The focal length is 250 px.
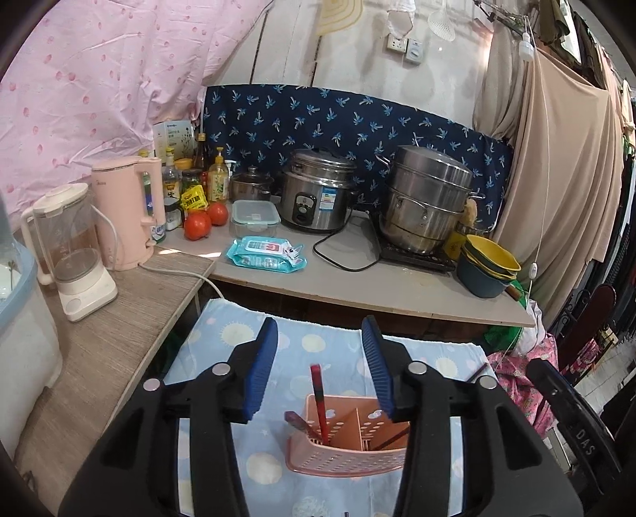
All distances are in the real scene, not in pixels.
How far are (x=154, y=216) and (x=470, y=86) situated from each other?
55.30 inches

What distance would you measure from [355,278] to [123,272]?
59.2 cm

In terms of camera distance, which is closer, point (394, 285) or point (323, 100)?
point (394, 285)

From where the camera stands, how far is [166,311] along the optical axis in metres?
0.385

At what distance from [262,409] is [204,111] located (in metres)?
1.149

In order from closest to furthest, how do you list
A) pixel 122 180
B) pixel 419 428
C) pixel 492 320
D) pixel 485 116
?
1. pixel 419 428
2. pixel 122 180
3. pixel 492 320
4. pixel 485 116

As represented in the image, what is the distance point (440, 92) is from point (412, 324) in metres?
1.046

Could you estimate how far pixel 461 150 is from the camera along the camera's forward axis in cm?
88.7

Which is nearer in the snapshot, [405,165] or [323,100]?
[405,165]

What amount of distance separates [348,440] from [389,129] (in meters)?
1.019

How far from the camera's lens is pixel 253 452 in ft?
0.818

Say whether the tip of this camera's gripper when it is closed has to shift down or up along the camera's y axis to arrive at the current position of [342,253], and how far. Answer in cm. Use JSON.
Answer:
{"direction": "up", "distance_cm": 4.8}

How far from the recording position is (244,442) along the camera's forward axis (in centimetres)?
26.0

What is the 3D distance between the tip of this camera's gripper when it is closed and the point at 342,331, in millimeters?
397

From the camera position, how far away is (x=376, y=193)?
3.483 ft

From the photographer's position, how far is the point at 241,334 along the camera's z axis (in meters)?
0.435

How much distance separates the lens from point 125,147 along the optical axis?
52.3 centimetres

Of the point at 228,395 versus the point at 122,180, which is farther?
the point at 122,180

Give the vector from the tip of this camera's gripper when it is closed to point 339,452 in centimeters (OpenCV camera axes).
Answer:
(2.0, 15.2, 4.9)

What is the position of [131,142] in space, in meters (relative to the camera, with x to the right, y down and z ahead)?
(-0.598, -0.371, 0.545)

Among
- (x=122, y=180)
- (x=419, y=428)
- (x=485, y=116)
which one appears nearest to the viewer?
(x=419, y=428)

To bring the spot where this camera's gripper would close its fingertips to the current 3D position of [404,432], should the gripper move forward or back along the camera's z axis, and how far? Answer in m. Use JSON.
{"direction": "forward", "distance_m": 0.090}

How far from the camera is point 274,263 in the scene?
0.603 meters

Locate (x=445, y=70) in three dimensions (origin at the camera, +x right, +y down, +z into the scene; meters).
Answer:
(0.606, -0.897, 0.796)

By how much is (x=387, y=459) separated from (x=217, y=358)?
12.23 inches

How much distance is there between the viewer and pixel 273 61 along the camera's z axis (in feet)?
2.751

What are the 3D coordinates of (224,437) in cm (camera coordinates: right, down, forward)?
(-2.5, 4.7, 4.8)
